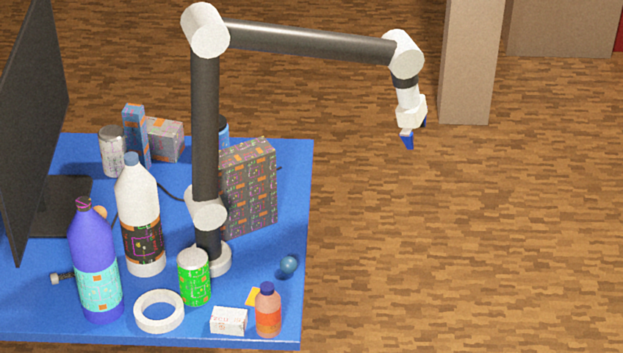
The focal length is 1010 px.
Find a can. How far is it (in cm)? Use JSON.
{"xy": [112, 149], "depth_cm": 244.4}
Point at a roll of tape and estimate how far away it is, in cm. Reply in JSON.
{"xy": [162, 323], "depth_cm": 211.0}
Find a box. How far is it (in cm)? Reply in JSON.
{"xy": [228, 321], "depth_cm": 210.1}
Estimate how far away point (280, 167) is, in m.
2.531
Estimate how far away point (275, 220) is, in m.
2.375
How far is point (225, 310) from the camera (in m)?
2.123
